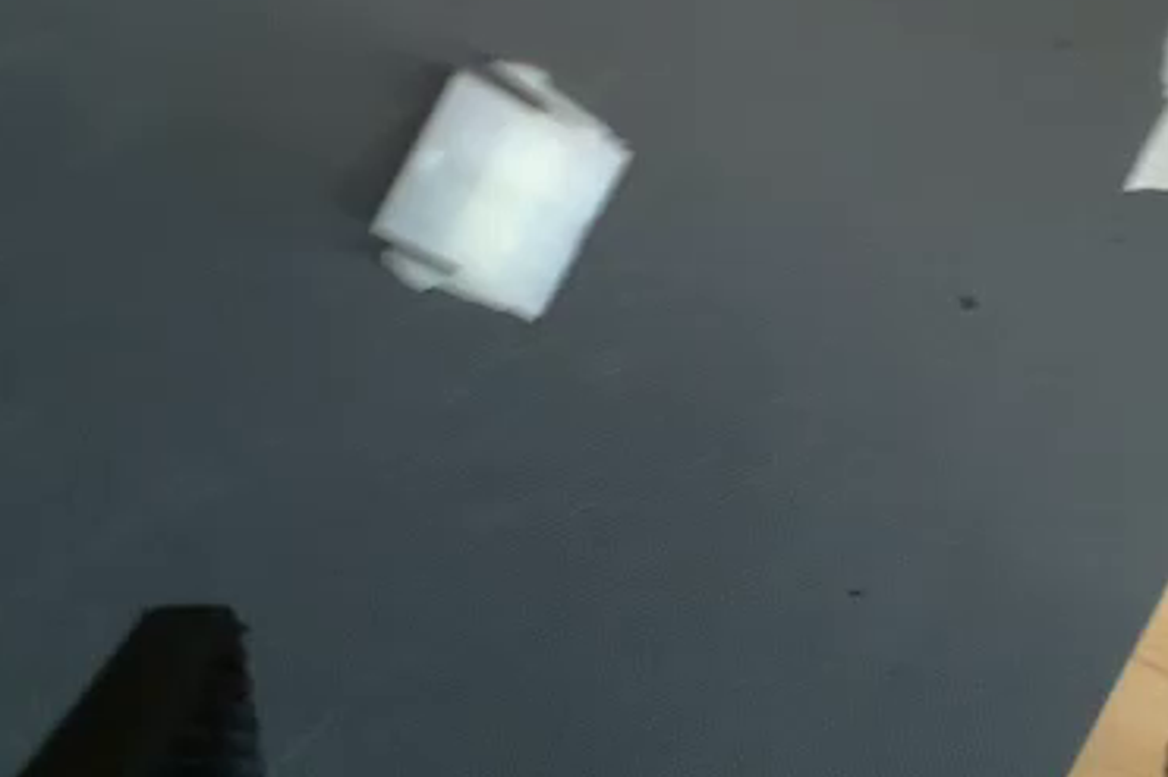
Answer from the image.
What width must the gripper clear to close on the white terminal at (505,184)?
approx. 26 mm
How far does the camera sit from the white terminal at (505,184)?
approx. 252 mm
